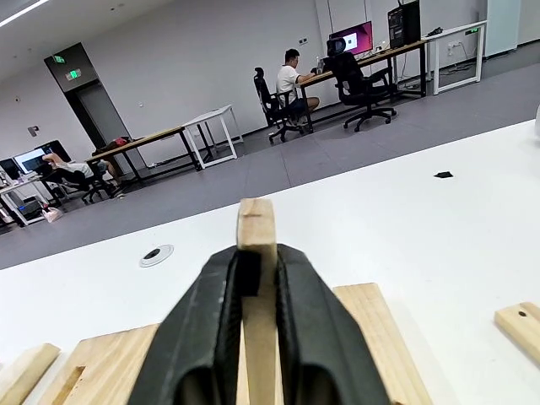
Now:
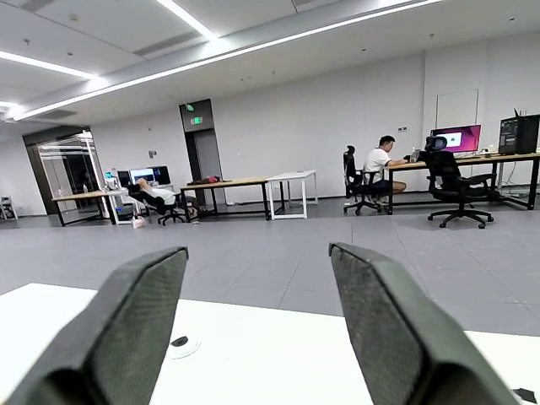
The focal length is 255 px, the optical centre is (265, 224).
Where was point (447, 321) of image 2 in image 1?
on the gripper
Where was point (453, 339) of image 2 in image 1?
on the gripper
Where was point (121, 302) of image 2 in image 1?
on the gripper
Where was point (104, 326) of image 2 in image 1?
on the gripper
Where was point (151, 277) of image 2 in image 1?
on the gripper
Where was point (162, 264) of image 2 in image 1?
on the gripper
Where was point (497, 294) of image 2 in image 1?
hidden
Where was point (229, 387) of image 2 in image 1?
hidden
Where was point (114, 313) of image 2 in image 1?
on the gripper
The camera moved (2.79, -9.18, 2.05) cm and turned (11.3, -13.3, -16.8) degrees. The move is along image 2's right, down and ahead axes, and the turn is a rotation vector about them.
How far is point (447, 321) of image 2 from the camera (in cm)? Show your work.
In image 1: it moves with the camera, so can't triangulate
Estimated depth ≈ 5.6 cm
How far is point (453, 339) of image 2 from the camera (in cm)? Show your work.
In image 1: it moves with the camera, so can't triangulate
Estimated depth ≈ 5.2 cm
